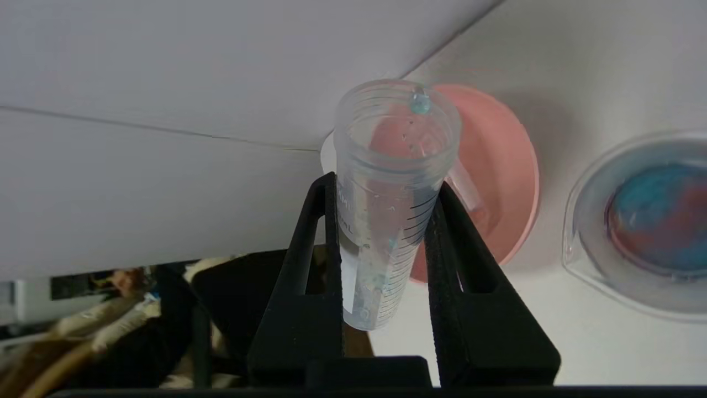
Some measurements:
point (633, 363) camera distance ... 0.243 meters.
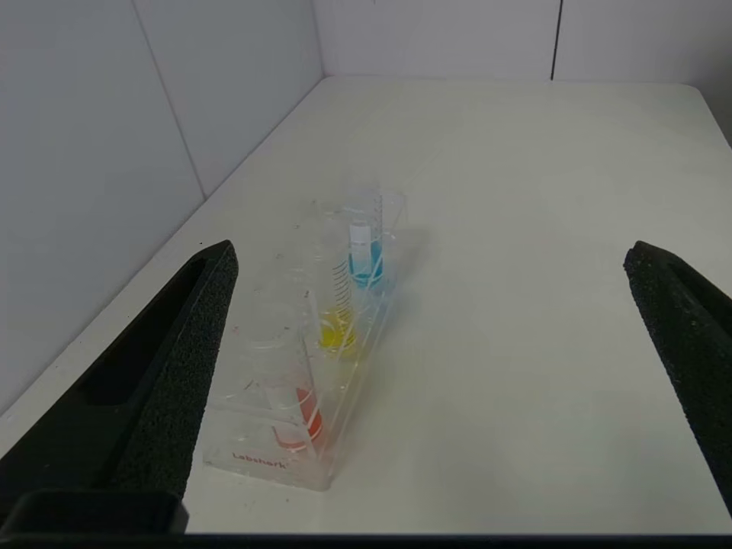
point (120, 387) camera distance ... 0.079 meters.
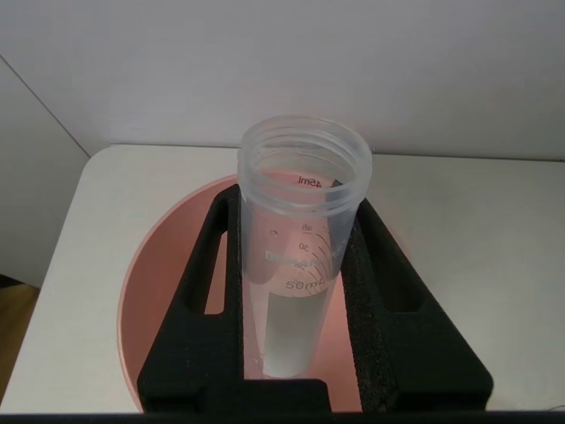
point (149, 50) camera distance ... 0.226 meters.
